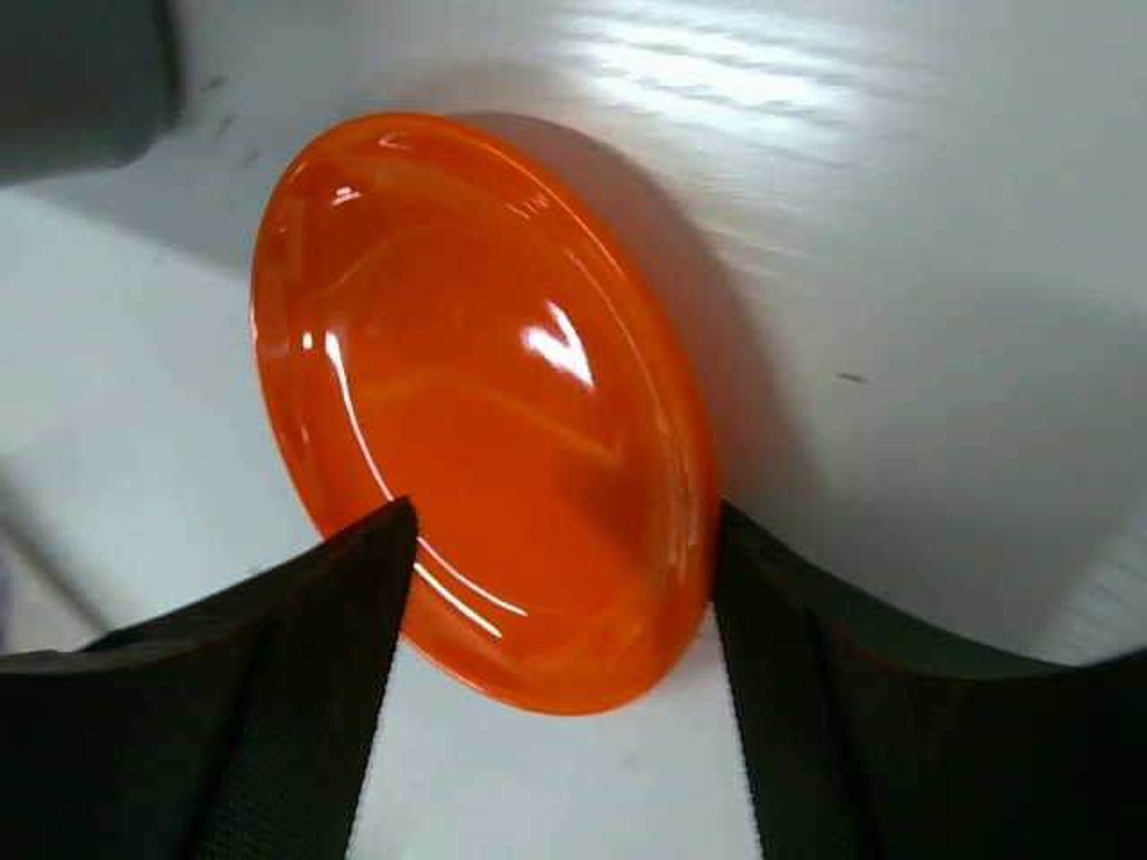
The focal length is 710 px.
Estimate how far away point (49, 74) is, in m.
0.169
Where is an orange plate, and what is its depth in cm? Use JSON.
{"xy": [468, 353], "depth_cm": 15.8}
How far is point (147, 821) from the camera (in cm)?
6.4
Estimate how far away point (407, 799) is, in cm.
31.2
